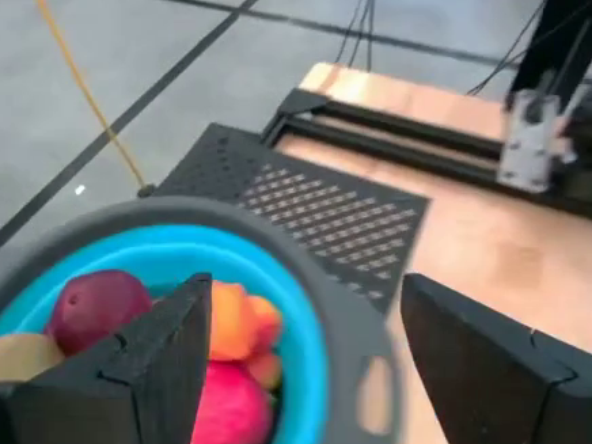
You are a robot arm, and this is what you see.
Operator: how far left right up down to get on the fruit seen at column 105, row 299
No need to be exact. Don't use digits.
Robot: left by eighty-five millimetres and down by fifty-three millimetres
Operator: How much farther forward along the approach axis is the fruit seen at column 105, row 299 than the fingertips? No need to be exact. Don't use digits.
Robot: eighty-four millimetres
Operator: How far left or right should I steer the arm to line up with the blue bowl seen at column 166, row 251? No need to be exact. Don't use digits.
Robot: left by seventy-two millimetres
Operator: Ignoring left-right and up-down, how far ahead of the fingers along the gripper's axis is the blue bowl seen at column 166, row 251? No need to be exact. Don't use digits.
Robot: one hundred fifty-five millimetres
